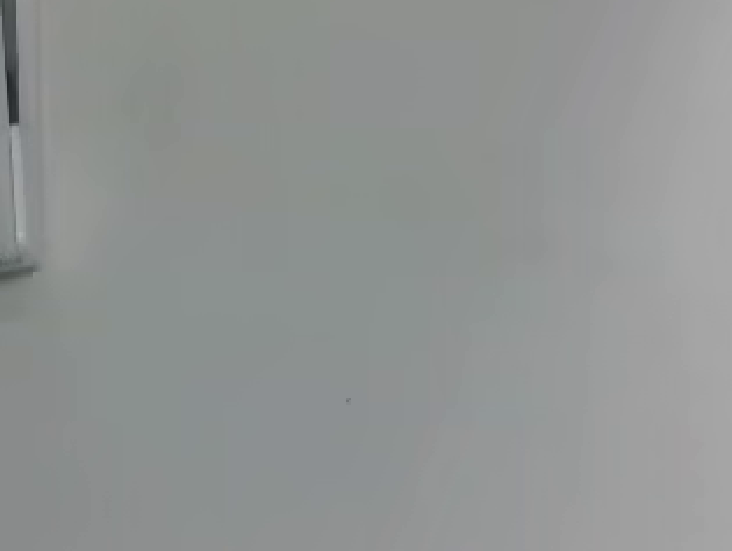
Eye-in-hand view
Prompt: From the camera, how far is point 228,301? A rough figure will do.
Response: 44 cm

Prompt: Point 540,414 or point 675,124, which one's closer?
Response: Point 540,414

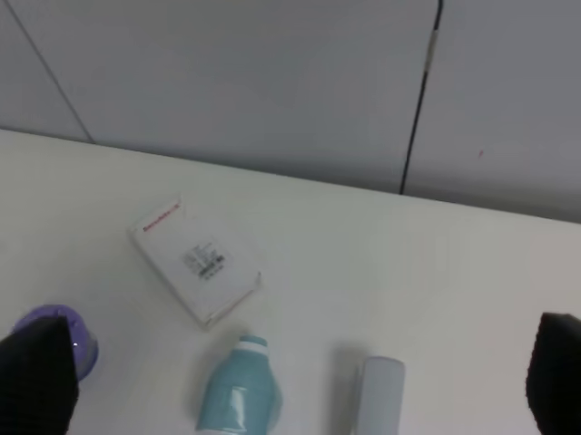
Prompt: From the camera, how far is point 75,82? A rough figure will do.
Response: 62 cm

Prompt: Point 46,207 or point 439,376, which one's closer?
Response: Point 439,376

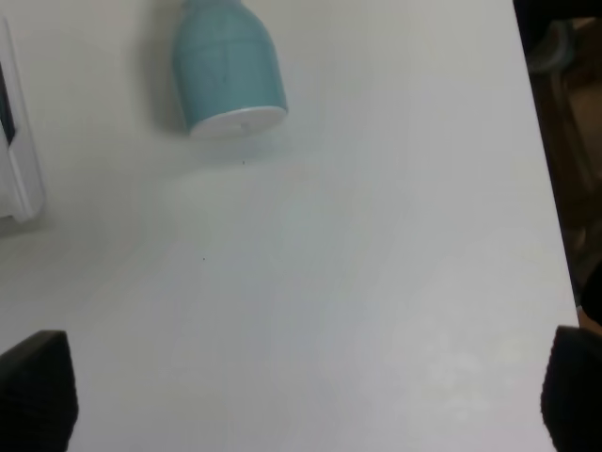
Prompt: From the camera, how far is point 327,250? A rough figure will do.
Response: 39 cm

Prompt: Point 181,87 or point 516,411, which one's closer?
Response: Point 181,87

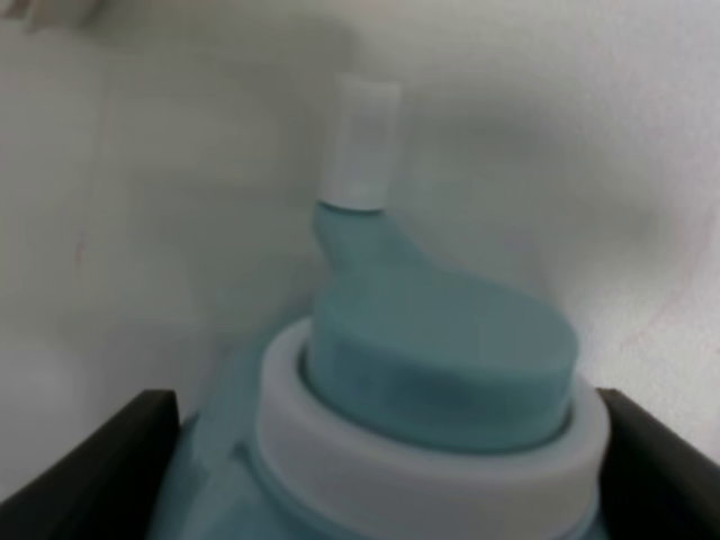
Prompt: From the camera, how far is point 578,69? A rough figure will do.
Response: 12 cm

